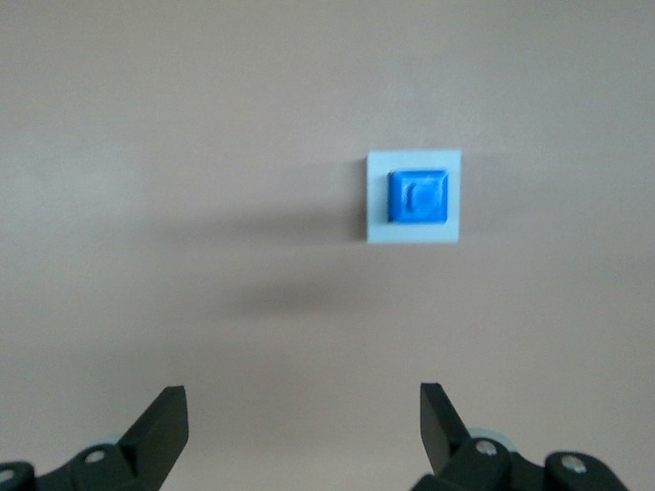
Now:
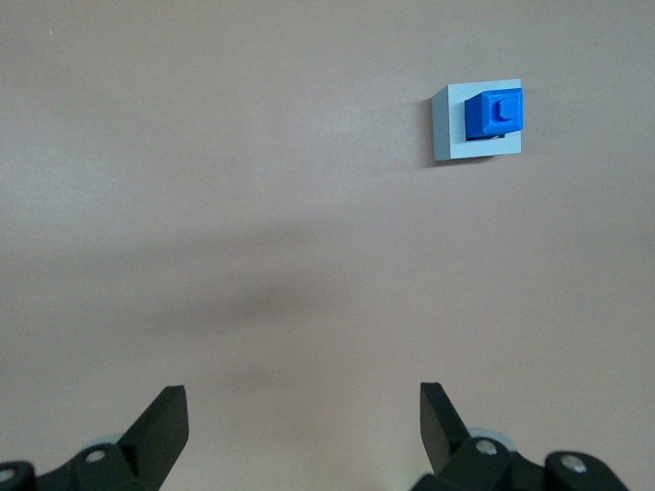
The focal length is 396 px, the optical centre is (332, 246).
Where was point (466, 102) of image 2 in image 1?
[389, 175]
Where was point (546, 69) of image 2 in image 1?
[508, 133]
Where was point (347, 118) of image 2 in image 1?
[263, 175]
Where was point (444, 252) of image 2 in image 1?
[370, 342]
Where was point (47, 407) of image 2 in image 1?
out of view
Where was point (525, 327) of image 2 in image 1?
hidden
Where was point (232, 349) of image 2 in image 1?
[120, 427]
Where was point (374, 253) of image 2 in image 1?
[286, 335]
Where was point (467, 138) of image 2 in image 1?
[389, 219]
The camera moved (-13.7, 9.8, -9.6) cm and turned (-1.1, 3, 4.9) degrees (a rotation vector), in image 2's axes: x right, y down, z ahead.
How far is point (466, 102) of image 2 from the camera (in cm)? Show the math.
In image 1: (389, 175)
Lens distortion: small
With the camera's turn undone = (389, 175) rotated by (1.1, -3, -4.9) degrees = (362, 164)
Parallax in x = 362 − 466 = -104 px
Pixels from centre = 362 − 332 = 30 px
Depth = (focal length × move right − pixels from centre × move ahead) ÷ parallax = (396 × (-13.7) − 30 × (-9.6)) ÷ (-104) = (-5425.2 − (-288)) ÷ (-104) = -5137.2 ÷ (-104) = 49.4 cm
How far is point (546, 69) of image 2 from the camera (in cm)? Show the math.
In image 1: (508, 133)
Lens distortion: small
With the camera's turn undone = (508, 133) rotated by (1.1, -3, -4.9) degrees = (474, 114)
Parallax in x = 474 − 546 = -72 px
Pixels from centre = 474 − 332 = 142 px
Depth = (focal length × move right − pixels from centre × move ahead) ÷ parallax = (396 × (-13.7) − 142 × (-9.6)) ÷ (-72) = (-5425.2 − (-1363.2)) ÷ (-72) = -4062 ÷ (-72) = 56.4 cm
